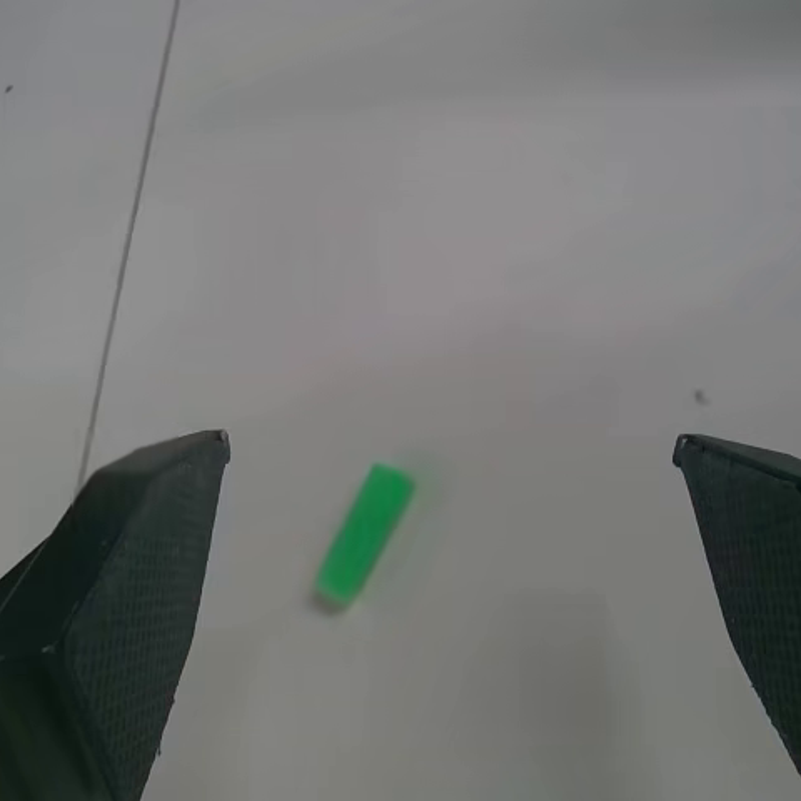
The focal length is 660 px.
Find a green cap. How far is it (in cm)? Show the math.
Position in the image: (364, 531)
Endpoints: (327, 604), (398, 470)
Size in pixels = √((398 − 327)² + (604 − 470)²) = 152 px
True size ≈ 3.4 cm
Depth = focal length × true size ÷ size in pixels = 660 × 3.4 ÷ 152 = 14.8 cm
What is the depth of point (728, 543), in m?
0.09
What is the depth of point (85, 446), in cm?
18.5
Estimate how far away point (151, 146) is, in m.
0.23
